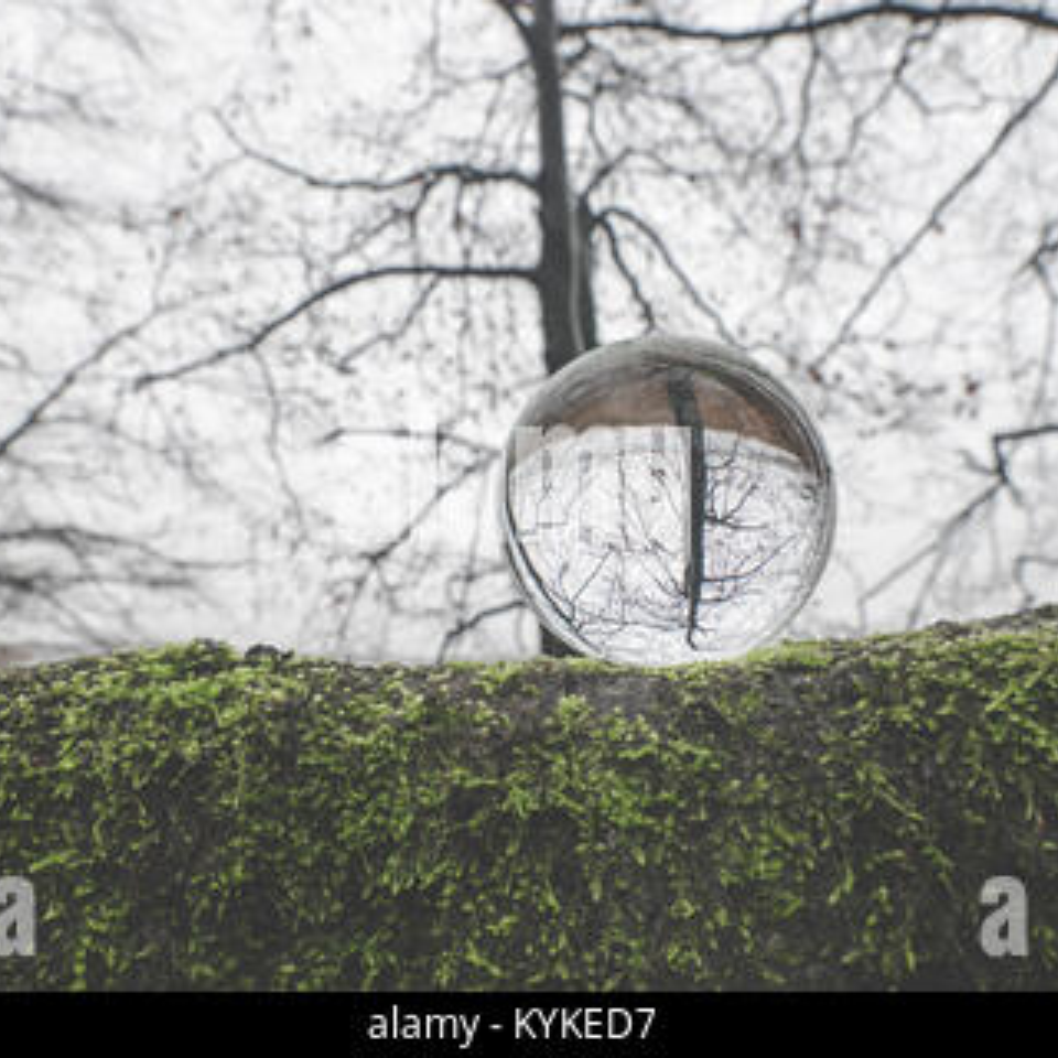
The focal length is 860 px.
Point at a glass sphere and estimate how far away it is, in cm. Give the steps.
Location: (666, 504)
Edges: (507, 447), (824, 557)
Size in the image = sqrt((824 - 507)**2 + (557 - 447)**2) = 336 px
True size ~ 8.0 cm
Distance = focal length * true size / size in the image = 860 * 8.0 / 336 = 20.5 cm
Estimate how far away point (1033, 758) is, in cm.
14.5
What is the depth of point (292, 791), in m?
0.152
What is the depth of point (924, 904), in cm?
14.1
